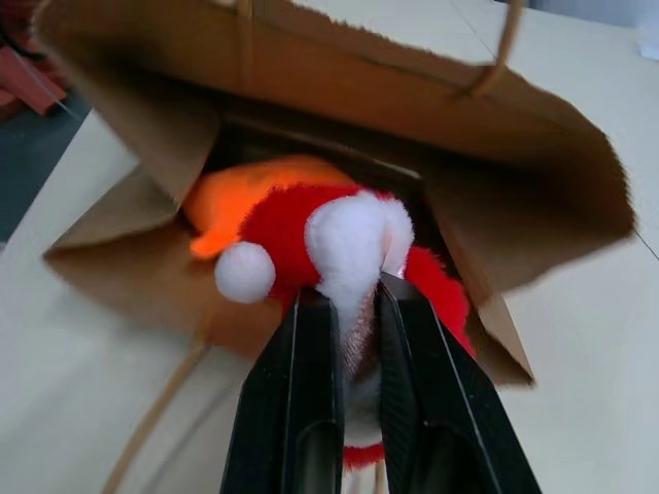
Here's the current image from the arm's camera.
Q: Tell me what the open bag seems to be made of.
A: It seems to be made of brown paper.
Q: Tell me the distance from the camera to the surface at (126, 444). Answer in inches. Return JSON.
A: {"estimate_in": 6.4}
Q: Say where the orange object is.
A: It is in the open bag, behind the toy held by the gripper.
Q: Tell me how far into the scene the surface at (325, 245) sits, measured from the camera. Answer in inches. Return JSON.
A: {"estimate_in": 3.6}
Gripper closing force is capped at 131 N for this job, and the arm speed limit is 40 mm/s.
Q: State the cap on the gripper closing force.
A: 131 N
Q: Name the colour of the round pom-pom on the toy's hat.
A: The pom-pom is white.
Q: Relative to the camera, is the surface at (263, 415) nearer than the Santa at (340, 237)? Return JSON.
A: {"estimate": true}
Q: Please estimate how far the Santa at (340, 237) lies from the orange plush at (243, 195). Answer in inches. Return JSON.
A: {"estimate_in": 4.4}
